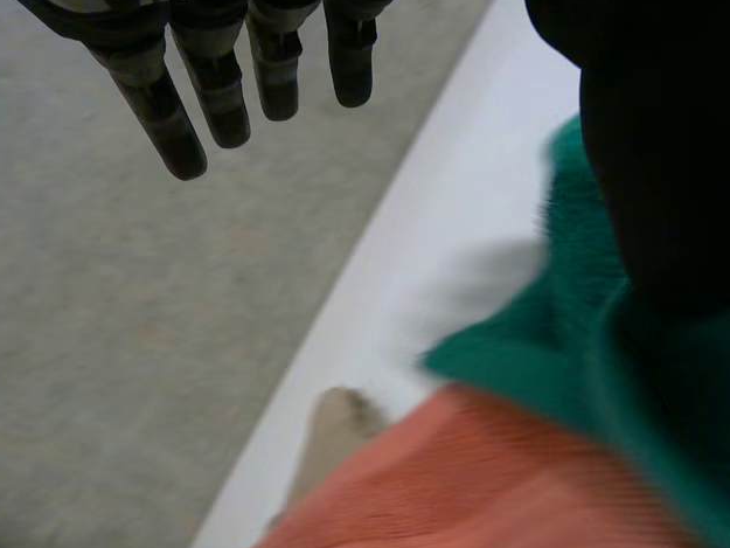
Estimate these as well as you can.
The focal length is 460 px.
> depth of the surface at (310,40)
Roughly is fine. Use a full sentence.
The camera sees the surface at (310,40) at a depth of 540 millimeters.
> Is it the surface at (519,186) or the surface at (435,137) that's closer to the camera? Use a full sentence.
The nearer to the camera, of the surface at (519,186) and the surface at (435,137), is the surface at (519,186).
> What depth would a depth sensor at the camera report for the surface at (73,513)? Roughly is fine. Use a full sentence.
The camera depth at the surface at (73,513) is 485 millimeters.
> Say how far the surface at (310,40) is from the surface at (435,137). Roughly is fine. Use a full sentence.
Measured in 3D, the distance from the surface at (310,40) to the surface at (435,137) is 197 millimeters.
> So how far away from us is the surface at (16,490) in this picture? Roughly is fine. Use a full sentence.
In this image, the depth of the surface at (16,490) is roughly 470 millimeters.
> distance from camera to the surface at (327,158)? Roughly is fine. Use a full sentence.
The estimated depth of the surface at (327,158) from the camera is 552 millimeters.
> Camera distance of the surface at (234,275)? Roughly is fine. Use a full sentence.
The camera is separated from the surface at (234,275) by 525 millimeters.
